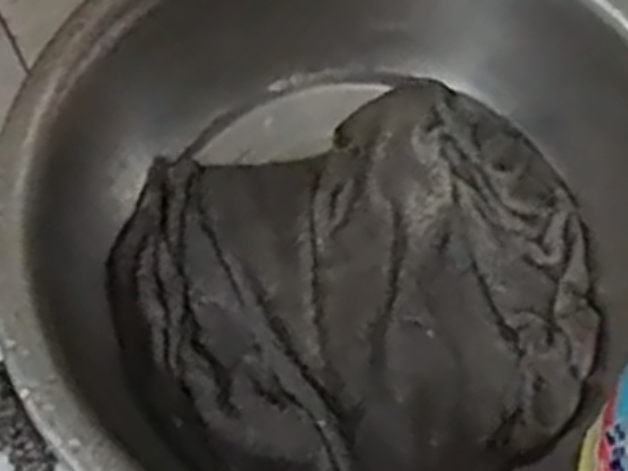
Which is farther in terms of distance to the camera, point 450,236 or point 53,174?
point 450,236

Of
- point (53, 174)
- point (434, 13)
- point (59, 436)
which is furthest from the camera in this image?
point (434, 13)

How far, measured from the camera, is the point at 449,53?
0.815 m

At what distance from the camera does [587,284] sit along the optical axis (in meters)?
0.786

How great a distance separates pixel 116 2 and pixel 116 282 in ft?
0.634

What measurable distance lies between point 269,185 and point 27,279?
22.9 cm

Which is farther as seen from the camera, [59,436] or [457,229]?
[457,229]

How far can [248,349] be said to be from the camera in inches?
30.90

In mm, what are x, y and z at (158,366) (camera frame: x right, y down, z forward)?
(-104, 86, 754)

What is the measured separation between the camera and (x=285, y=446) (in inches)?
29.21

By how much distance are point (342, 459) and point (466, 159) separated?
0.782 ft

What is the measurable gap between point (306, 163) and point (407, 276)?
119 mm

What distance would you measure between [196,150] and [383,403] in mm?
237

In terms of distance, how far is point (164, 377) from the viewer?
0.751 metres

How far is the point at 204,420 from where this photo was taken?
744 mm

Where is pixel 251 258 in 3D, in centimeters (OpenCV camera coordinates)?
(-4.5, 1.6, 81.9)

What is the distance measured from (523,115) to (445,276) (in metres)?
0.131

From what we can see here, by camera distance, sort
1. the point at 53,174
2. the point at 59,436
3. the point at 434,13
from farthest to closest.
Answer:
the point at 434,13, the point at 53,174, the point at 59,436

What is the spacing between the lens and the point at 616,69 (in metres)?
0.738

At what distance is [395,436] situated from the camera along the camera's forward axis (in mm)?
754

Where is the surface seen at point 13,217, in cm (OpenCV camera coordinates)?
(-18.4, -1.1, 68.3)

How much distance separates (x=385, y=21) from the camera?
0.817m
